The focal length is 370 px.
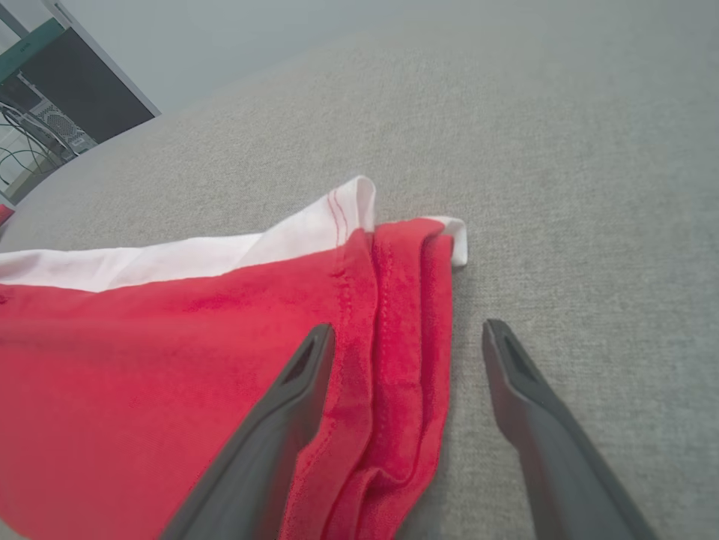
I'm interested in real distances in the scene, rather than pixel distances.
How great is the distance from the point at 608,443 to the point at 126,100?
1.956 meters

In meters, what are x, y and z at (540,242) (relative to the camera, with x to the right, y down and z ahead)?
(0.059, -0.009, 0.116)

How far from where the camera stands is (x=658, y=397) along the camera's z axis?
0.080 meters

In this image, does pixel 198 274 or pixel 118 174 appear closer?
pixel 198 274

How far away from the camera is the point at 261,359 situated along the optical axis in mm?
122

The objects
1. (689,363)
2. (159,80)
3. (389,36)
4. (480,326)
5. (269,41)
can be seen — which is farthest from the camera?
(159,80)

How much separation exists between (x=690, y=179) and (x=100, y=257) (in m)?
0.259

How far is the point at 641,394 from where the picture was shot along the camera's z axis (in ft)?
0.269

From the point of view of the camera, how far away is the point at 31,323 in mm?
199

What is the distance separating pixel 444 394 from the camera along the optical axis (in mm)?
102

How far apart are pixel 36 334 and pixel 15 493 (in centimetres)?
7.8

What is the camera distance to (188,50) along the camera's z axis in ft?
2.507

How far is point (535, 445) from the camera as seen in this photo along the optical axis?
0.063 meters

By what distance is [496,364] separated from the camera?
8.4 centimetres

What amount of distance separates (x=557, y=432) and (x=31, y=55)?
69.00 inches

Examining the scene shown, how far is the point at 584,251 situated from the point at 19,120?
1714mm

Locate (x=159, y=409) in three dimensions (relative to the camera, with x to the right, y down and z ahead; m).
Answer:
(-0.069, 0.048, 0.132)

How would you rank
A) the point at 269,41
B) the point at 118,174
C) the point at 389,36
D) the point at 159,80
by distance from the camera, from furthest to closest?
the point at 159,80 > the point at 269,41 > the point at 118,174 > the point at 389,36

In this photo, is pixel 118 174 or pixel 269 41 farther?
pixel 269 41

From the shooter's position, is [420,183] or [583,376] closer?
[583,376]

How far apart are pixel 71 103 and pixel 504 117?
170.6 centimetres

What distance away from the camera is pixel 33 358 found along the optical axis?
18.6 cm

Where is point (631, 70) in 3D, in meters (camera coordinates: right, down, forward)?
(0.112, -0.083, 0.145)
